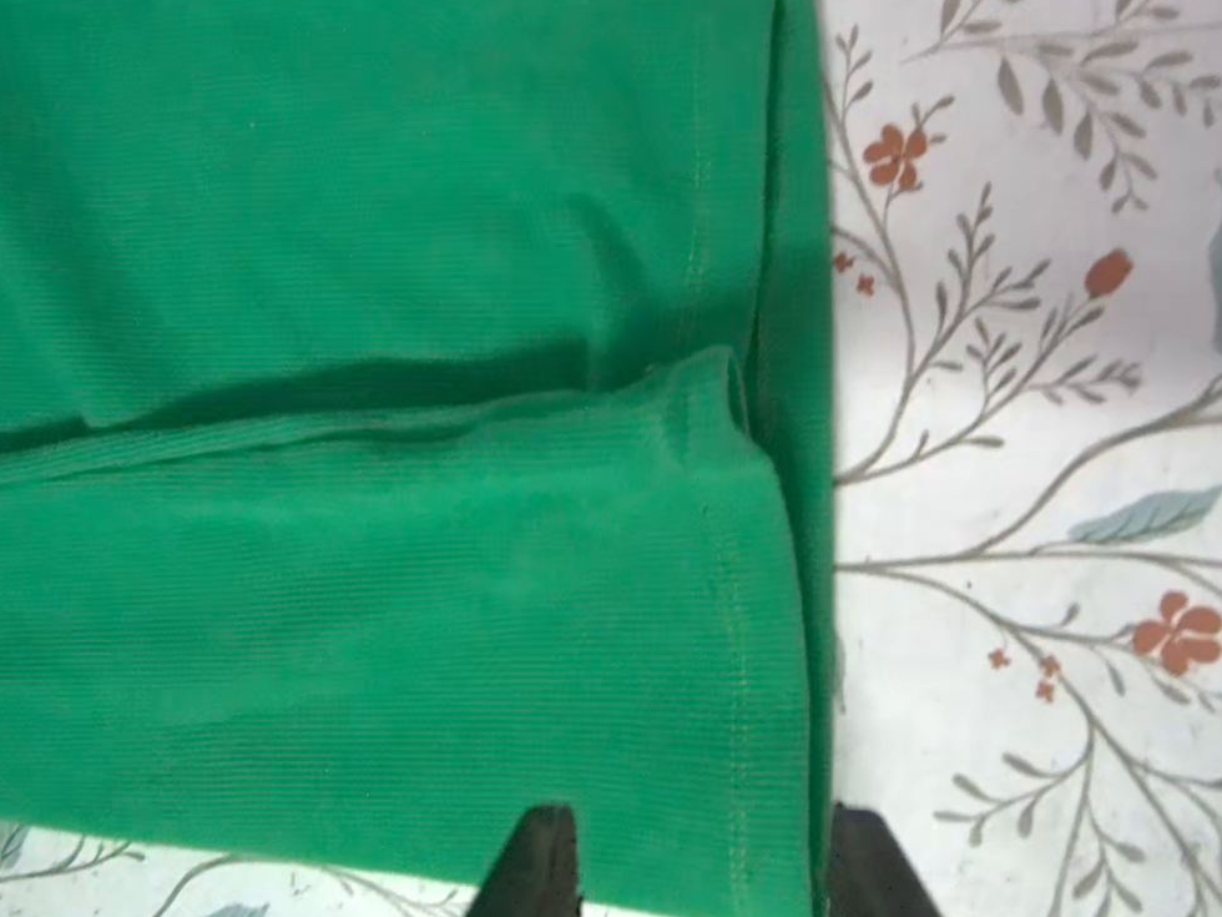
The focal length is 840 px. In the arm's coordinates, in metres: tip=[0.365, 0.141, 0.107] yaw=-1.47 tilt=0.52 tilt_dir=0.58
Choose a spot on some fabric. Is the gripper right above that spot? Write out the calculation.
Fabric: pixel (175, 174)
Where the gripper would land: (796, 634)
Gap right in the picture ≈ -0.161 m
Gap up in the picture ≈ 0.100 m
Picture right, in the arm's axes = (cos(yaw), sin(yaw)) = (cos(-1.47), sin(-1.47)) = (0.101, -0.995)
Picture up, in the arm's axes = (-sin(yaw), cos(yaw)) = (0.995, 0.101)
Move = gap right · picture right + gap up · picture up = -0.161 · (0.101, -0.995) + 0.100 · (0.995, 0.101) = (0.083, 0.170) m
Goal = tip + move = (0.365, 0.141) + (0.083, 0.170) = (0.448, 0.311) m
Distance to move = √(0.083² + 0.170²) = 0.189 m
Lined up (within 0.02 m)? 0.189 ≥ 0.02, so no
